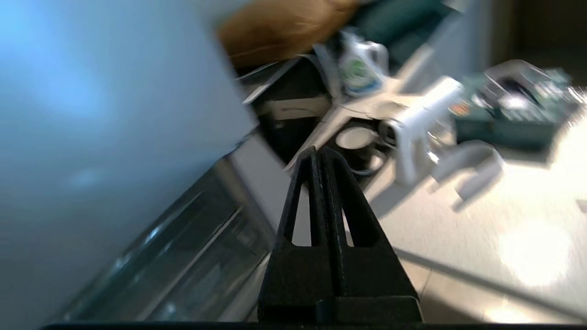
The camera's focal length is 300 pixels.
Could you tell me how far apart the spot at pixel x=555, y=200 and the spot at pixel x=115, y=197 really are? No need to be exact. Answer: ~0.77 m
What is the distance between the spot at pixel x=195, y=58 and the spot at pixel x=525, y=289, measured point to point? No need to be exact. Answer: ~0.65 m
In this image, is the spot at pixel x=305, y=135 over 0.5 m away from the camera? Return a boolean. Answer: True
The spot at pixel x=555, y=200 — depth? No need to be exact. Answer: ~0.57 m
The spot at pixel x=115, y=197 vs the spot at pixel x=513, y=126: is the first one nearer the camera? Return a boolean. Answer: True
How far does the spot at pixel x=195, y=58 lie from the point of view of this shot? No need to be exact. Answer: ~0.45 m
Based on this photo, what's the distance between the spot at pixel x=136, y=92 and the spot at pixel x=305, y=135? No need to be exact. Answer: ~0.62 m
